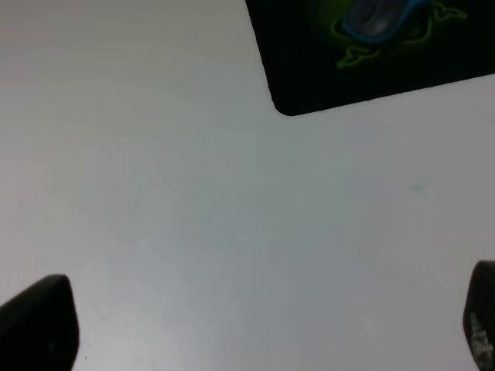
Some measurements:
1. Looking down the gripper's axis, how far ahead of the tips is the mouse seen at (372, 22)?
40.2 cm.
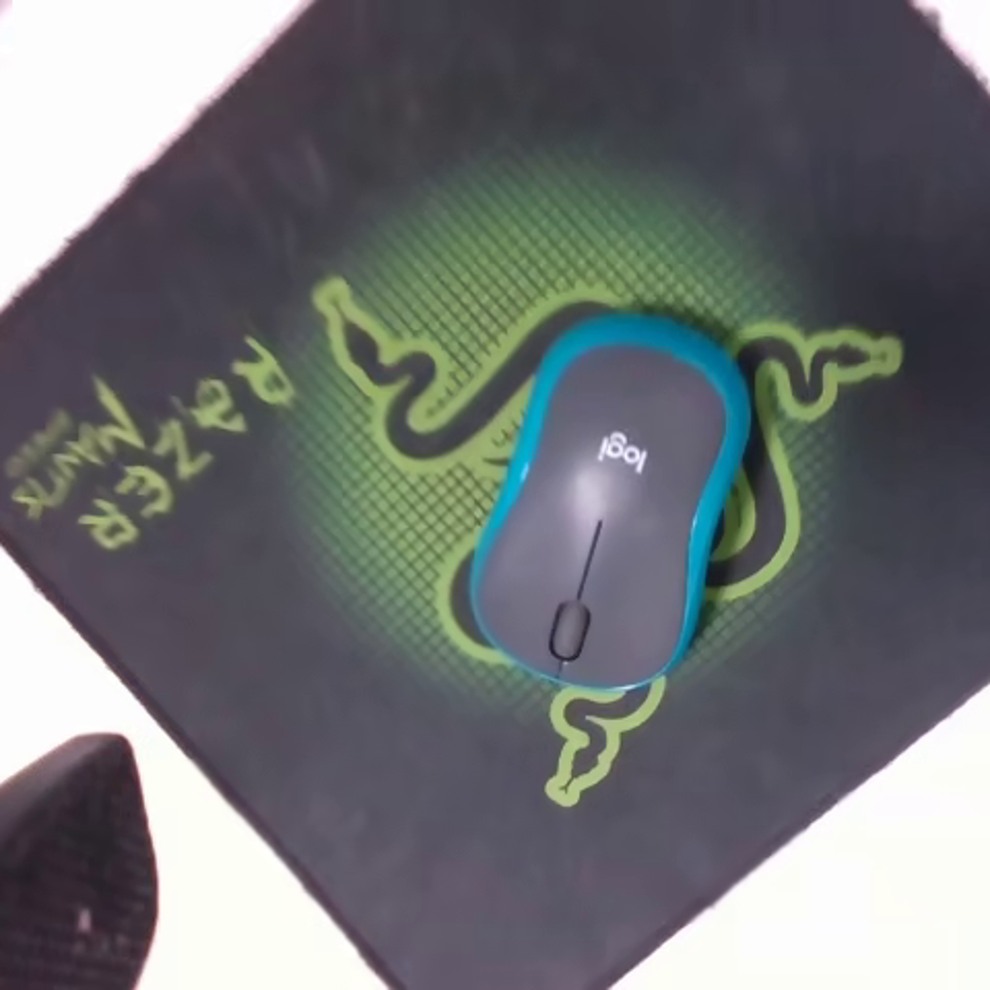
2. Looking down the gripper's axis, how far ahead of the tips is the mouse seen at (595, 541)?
17.0 cm.
